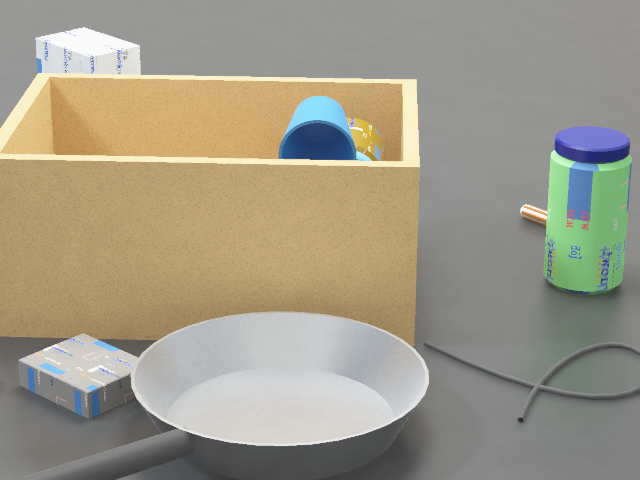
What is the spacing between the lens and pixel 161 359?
55.66 inches

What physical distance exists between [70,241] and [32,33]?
1.060 metres

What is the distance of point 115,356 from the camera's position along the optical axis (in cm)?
143.7

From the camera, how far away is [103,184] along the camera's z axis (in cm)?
147.2

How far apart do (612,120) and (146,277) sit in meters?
0.831

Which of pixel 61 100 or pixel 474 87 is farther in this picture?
pixel 474 87

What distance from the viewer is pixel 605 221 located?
159.3 cm

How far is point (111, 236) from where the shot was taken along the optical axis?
4.890 feet

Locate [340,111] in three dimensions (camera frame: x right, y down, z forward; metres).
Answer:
(0.019, -0.119, 1.574)

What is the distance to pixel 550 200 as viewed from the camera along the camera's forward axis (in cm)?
161.6

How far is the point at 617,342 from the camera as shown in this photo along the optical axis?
1.517 meters

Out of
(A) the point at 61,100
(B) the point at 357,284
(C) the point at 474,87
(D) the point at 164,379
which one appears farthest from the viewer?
(C) the point at 474,87

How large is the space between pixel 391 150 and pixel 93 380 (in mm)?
456

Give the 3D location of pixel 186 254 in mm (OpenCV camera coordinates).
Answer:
(-118, 13, 1494)

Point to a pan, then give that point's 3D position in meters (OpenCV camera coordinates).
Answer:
[266, 399], at (-0.045, 0.133, 1.413)

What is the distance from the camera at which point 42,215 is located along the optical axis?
1.486m

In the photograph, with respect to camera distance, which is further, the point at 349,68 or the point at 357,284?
the point at 349,68

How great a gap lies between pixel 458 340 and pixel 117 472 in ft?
1.390
